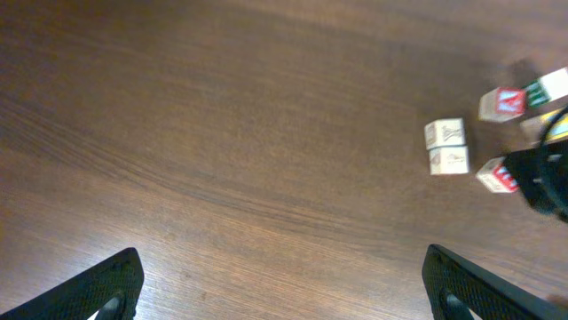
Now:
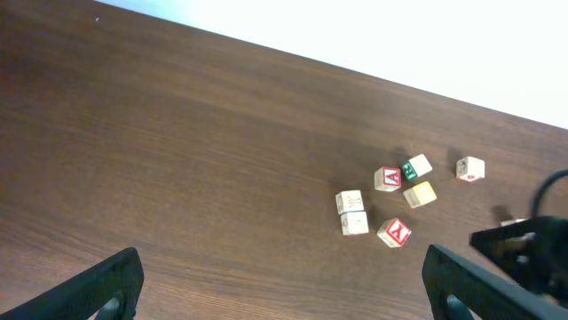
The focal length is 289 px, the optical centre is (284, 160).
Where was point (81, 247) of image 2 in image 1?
[143, 175]
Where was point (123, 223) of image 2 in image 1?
[181, 152]
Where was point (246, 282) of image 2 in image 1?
[312, 220]
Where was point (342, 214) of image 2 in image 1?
[432, 149]
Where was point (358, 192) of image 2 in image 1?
[458, 121]
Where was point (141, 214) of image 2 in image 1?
[198, 143]
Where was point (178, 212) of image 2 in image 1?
[237, 142]
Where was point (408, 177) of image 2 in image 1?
[533, 102]
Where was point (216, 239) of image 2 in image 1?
[279, 172]
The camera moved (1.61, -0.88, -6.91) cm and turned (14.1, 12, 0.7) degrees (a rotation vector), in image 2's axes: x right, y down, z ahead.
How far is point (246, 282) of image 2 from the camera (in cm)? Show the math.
Match in image 1: (312, 220)
Lens distortion: small
Corrected for the turn = (312, 220) rotated by (-14.1, -12, -0.7) degrees = (252, 300)
Shift in y = 300 − 282 = 18 px
Pixels from centre = 300 − 160 = 140 px
Depth = (focal length × move down − pixels from centre × move ahead) / shift = (289 × (-0.88) − 140 × (-6.91)) / 18 = (-254.32 − (-967.4)) / 18 = 713.08 / 18 = 39.6 cm
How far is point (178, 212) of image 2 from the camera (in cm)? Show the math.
Match in image 1: (237, 142)
Lens distortion: small
Corrected for the turn = (237, 142) rotated by (-14.1, -12, -0.7) degrees = (170, 216)
Shift in x = 170 − 178 = -8 px, too small to triangulate
Depth by eye ≈ 41.7 cm
